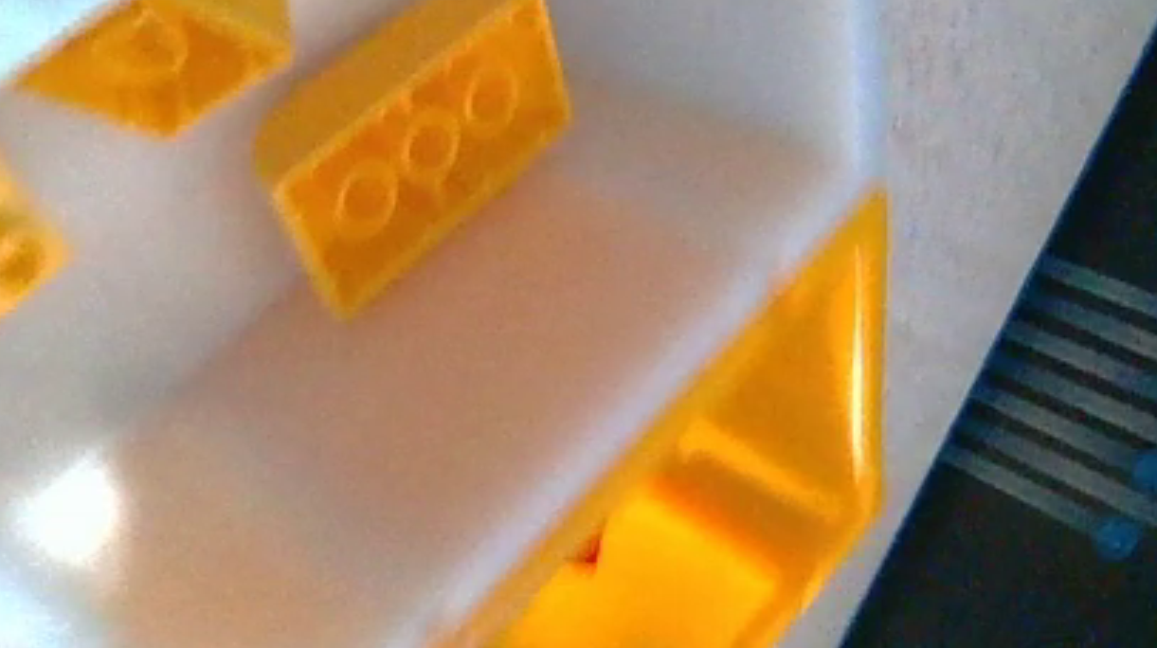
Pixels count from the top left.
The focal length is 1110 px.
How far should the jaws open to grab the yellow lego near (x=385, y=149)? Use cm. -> 3.6
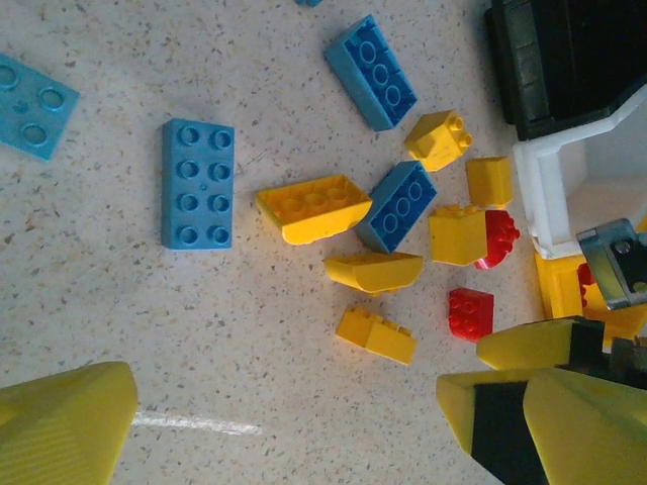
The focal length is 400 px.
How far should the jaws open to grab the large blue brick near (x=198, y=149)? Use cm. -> 3.4
